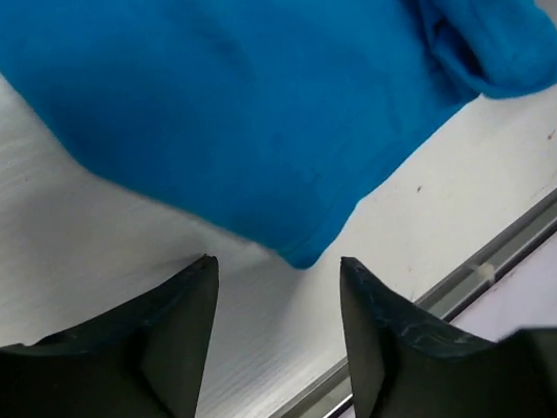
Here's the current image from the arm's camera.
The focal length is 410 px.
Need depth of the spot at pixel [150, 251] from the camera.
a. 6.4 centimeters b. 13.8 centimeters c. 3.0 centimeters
b
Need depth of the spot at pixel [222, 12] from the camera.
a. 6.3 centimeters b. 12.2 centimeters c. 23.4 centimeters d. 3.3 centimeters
b
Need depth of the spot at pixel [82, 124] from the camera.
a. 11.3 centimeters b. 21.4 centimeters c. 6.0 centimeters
a
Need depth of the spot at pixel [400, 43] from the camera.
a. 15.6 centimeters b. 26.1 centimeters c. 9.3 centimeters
a
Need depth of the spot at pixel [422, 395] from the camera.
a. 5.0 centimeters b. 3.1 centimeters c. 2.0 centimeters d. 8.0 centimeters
a
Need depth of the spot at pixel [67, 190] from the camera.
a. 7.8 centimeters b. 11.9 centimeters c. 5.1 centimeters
b
